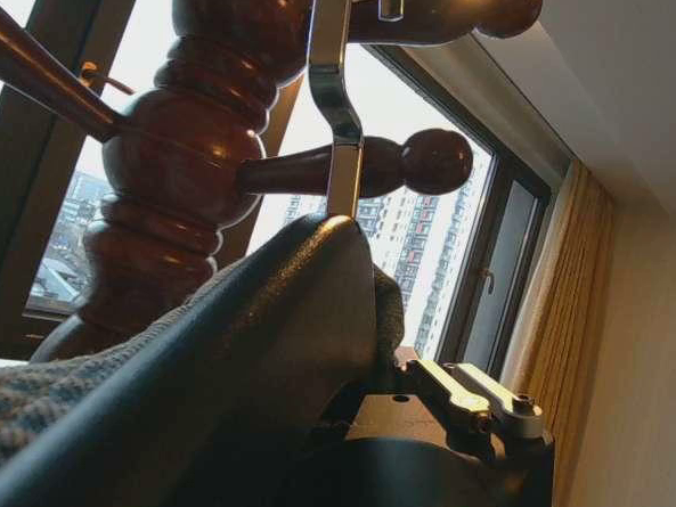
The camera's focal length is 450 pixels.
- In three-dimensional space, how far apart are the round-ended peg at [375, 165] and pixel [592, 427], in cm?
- 254.3 cm
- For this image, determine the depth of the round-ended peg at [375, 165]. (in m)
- 0.194 m
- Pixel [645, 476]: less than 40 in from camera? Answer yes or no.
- No
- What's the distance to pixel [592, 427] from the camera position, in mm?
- 2213 mm
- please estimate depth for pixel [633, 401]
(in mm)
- 2115 mm
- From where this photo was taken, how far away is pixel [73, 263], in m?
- 1.163 m
